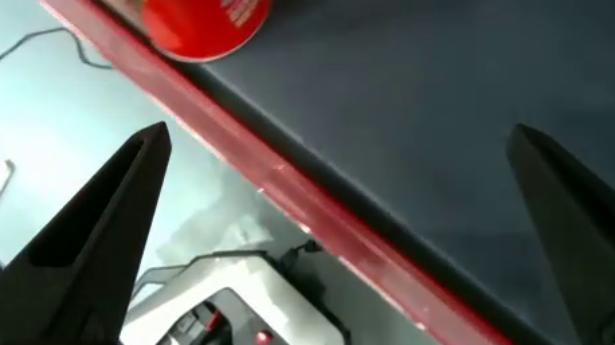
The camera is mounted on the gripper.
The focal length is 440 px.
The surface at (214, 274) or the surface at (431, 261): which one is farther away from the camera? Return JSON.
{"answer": "surface at (214, 274)"}
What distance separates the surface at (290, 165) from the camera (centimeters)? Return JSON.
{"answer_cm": 18.6}
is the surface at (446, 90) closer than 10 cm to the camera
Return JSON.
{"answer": false}
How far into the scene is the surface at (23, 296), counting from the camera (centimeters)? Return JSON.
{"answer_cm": 6.9}
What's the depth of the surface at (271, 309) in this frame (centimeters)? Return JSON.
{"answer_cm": 94.6}
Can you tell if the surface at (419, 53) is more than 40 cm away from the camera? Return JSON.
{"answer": false}
